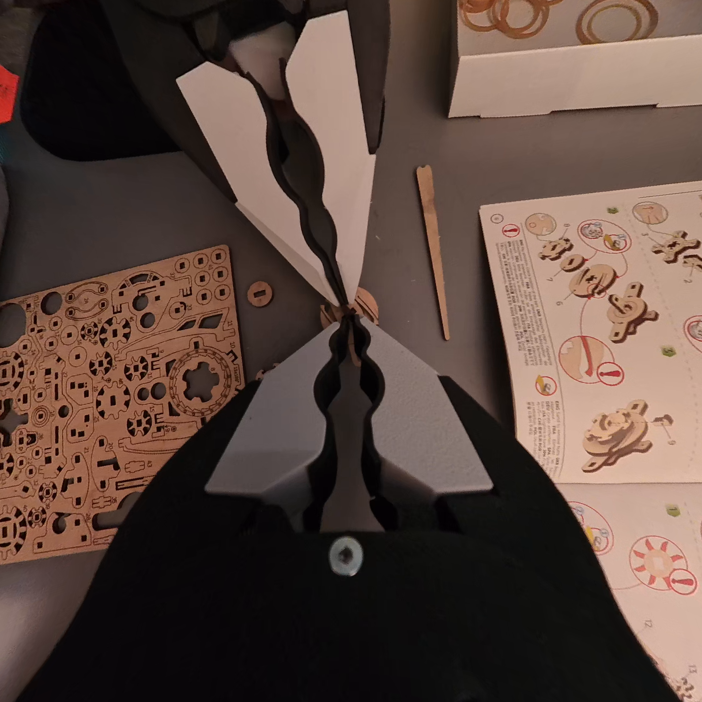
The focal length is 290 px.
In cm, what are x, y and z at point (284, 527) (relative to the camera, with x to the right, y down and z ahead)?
(-1.3, 3.4, 5.8)

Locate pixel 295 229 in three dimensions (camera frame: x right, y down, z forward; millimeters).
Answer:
(-24, -53, 127)

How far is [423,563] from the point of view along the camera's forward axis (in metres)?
0.049

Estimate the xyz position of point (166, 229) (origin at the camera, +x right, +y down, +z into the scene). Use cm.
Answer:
(-12.3, -8.1, 19.6)

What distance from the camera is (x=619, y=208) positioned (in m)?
0.154

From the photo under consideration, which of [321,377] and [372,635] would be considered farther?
[321,377]

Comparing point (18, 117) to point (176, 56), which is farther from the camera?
point (18, 117)

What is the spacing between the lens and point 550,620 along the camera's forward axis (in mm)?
43

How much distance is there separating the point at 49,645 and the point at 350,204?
0.283 metres

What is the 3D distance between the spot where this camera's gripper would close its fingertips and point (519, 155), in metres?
0.141

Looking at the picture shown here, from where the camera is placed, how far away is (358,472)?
15.6 centimetres

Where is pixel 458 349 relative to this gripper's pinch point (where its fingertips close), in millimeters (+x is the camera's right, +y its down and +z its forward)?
(59, 12, 5)

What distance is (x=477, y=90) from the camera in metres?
0.160

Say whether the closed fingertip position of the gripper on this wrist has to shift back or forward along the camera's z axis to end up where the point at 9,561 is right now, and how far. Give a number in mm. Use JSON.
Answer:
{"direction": "forward", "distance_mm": 19}

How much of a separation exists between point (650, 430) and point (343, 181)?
0.168m

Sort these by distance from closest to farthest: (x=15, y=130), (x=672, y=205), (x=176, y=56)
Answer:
(x=176, y=56) → (x=672, y=205) → (x=15, y=130)

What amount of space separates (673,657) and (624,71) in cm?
26.9

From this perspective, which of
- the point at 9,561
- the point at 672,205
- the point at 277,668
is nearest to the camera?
the point at 277,668

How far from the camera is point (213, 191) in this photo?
0.195 metres

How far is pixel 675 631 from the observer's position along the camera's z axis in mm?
125

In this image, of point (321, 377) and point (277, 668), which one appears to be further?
point (321, 377)

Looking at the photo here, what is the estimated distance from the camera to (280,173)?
125mm

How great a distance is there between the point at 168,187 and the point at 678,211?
297mm

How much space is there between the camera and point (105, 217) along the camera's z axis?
0.669ft

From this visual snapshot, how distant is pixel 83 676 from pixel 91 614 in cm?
1.1

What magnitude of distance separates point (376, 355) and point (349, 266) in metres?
0.053

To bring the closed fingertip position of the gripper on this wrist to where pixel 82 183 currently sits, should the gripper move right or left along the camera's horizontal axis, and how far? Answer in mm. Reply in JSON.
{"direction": "left", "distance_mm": 191}
